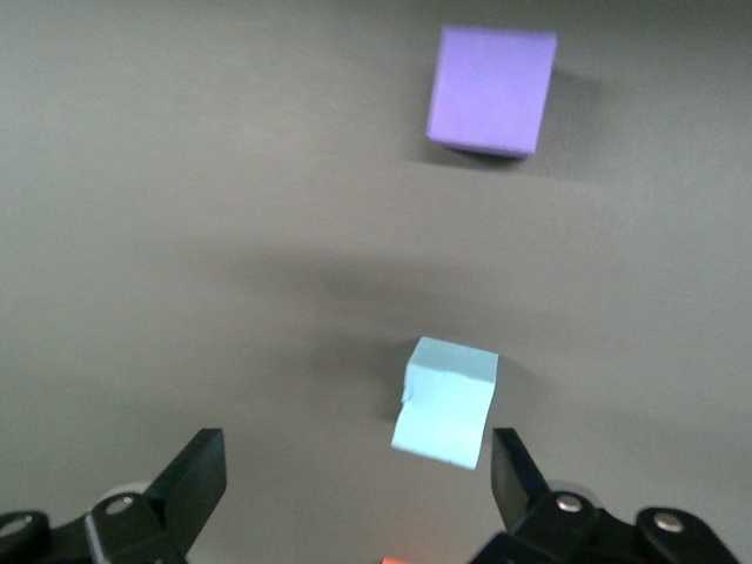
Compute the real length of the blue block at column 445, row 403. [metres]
0.082 meters
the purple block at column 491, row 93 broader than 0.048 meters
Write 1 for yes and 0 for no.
1
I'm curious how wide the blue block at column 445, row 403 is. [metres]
0.056 meters
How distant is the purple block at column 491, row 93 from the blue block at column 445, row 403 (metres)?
0.190 meters
